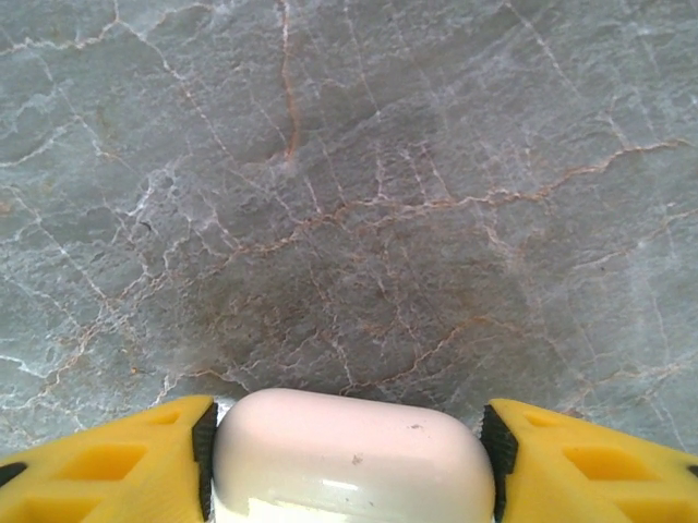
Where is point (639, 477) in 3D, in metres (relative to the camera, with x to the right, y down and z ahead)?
(0.044, 0.034, 0.065)

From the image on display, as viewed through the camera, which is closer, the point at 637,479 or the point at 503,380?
the point at 637,479

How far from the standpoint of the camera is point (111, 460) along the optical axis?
0.070 m

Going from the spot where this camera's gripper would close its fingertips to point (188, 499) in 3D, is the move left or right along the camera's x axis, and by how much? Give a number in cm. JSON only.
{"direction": "left", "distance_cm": 3.0}

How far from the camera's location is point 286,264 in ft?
0.315

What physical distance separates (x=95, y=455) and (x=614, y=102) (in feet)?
0.386

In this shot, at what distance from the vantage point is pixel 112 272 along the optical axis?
9.7 cm

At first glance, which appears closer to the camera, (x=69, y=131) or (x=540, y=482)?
(x=540, y=482)

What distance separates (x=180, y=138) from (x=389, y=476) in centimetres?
7.8

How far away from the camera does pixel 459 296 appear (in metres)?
0.097

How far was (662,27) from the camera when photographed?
0.084 m

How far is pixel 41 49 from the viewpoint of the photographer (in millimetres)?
87

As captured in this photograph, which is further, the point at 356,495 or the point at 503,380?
the point at 503,380

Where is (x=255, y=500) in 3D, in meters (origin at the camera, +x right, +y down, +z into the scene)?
(-0.018, 0.044, 0.076)

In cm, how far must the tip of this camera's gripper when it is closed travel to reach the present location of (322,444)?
1.8

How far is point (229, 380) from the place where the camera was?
10.3 cm

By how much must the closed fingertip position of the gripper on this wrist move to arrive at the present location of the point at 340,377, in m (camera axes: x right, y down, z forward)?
(-0.003, -0.007, 0.008)

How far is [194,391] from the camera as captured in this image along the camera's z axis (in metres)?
0.103

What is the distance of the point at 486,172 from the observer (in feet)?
0.297

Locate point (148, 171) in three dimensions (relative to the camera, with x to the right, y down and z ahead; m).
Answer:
(-0.044, -0.019, 0.092)

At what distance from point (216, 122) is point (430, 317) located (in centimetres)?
6.3

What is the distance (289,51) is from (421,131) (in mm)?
31

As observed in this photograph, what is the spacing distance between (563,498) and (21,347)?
11.8 centimetres

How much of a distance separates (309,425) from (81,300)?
0.206 feet
